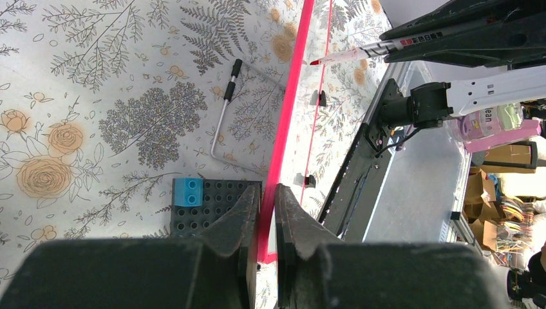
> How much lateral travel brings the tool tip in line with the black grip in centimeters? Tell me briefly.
Maybe 6.0 centimetres left.
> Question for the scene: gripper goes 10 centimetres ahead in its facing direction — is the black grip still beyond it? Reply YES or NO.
YES
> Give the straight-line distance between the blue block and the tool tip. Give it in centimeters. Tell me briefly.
The fingertips are 19.3 centimetres from the blue block.
